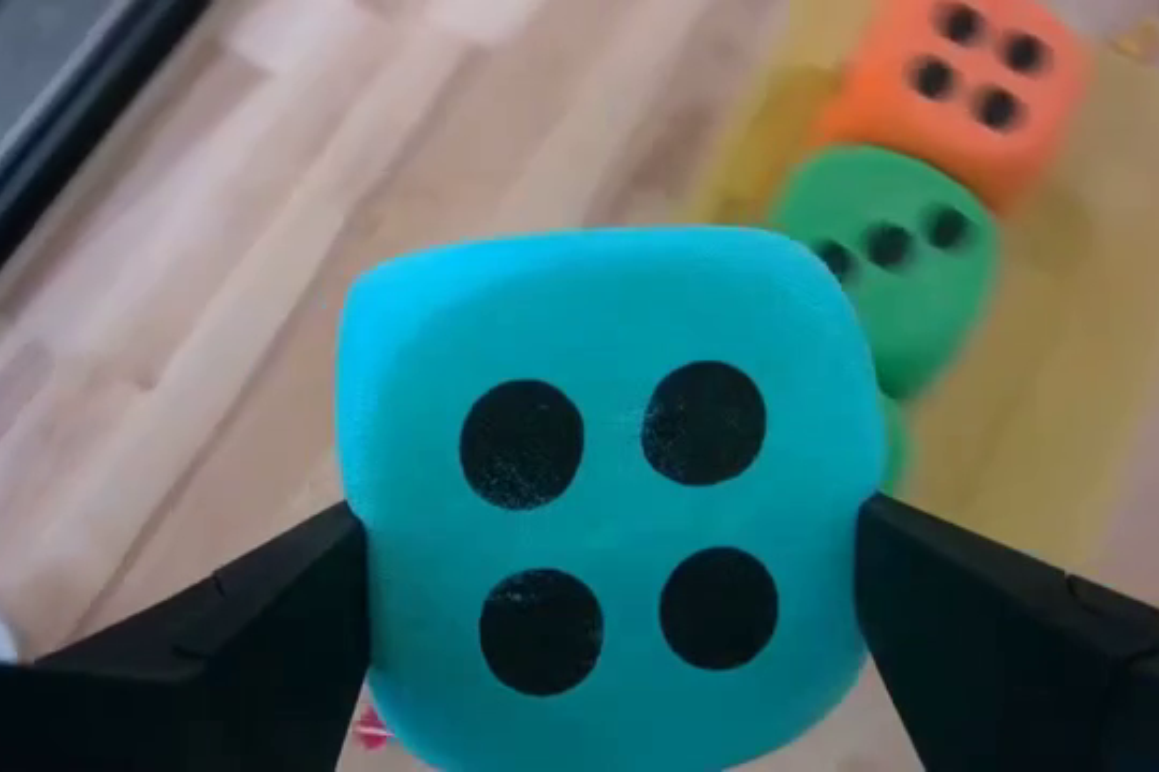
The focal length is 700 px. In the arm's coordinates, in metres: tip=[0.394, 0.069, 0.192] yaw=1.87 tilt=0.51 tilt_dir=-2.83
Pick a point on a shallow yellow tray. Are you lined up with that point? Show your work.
Shallow yellow tray: at (1024, 425)
Spot straight below the gripper: (620, 512)
Offset right in the picture ≈ 0.199 m
Offset up in the picture ≈ 0.035 m
Picture right, in the arm's axes = (cos(yaw), sin(yaw)) = (cos(1.87), sin(1.87)) = (-0.295, 0.956)
Picture up, in the arm's axes = (-sin(yaw), cos(yaw)) = (-0.956, -0.295)
Move = offset right × picture right + offset up × picture up = 0.199 × (-0.295, 0.956) + 0.035 × (-0.956, -0.295) = (-0.092, 0.180) m
Goal = tip + move = (0.394, 0.069) + (-0.092, 0.180) = (0.302, 0.249) m
Length of the move = √((-0.092)² + 0.180²) = 0.202 m
Lined up (within 0.02 m)? 0.202 ≥ 0.02, so no
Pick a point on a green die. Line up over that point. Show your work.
Green die: at (889, 221)
Spot straight below the gripper: (620, 512)
Offset right in the picture ≈ 0.104 m
Offset up in the picture ≈ 0.098 m
Picture right, in the arm's axes = (cos(yaw), sin(yaw)) = (cos(1.87), sin(1.87)) = (-0.295, 0.956)
Picture up, in the arm's axes = (-sin(yaw), cos(yaw)) = (-0.956, -0.295)
Move = offset right × picture right + offset up × picture up = 0.104 × (-0.295, 0.956) + 0.098 × (-0.956, -0.295) = (-0.124, 0.071) m
Goal = tip + move = (0.394, 0.069) + (-0.124, 0.071) = (0.270, 0.140) m
Length of the move = √((-0.124)² + 0.071²) = 0.143 m
Lined up before the move (within 0.02 m)? 0.143 ≥ 0.02, so no
